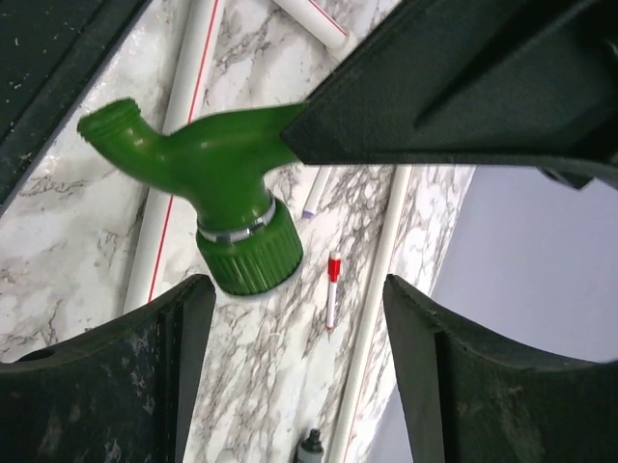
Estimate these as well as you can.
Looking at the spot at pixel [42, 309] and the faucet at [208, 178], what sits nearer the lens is the faucet at [208, 178].
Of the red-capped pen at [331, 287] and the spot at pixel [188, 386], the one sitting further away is the red-capped pen at [331, 287].
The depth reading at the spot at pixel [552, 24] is 3.5 inches.
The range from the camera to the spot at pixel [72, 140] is 10.6 inches.
